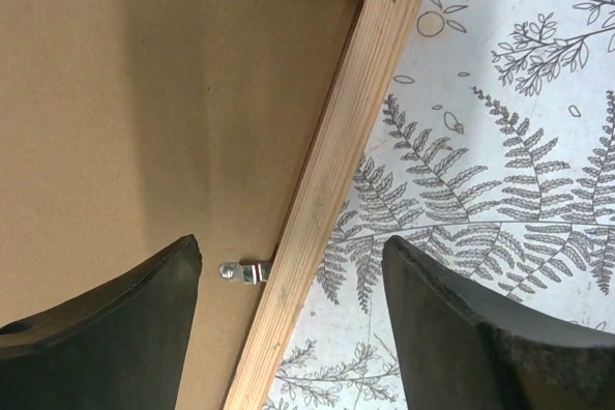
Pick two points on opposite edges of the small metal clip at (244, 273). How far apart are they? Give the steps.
True size ≈ 2.0 cm
Endpoints: (220, 273), (269, 273)
Size in the image = 269 - 220 = 49 px
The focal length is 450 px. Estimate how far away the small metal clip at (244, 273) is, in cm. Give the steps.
Distance = focal length × true size / size in the image = 450 × 2.0 / 49 = 18.4 cm
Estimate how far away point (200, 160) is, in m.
0.166
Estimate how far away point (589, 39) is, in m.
0.140
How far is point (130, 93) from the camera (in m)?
0.159
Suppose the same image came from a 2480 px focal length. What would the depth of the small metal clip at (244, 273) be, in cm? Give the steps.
Distance = focal length × true size / size in the image = 2480 × 2.0 / 49 = 101.2 cm
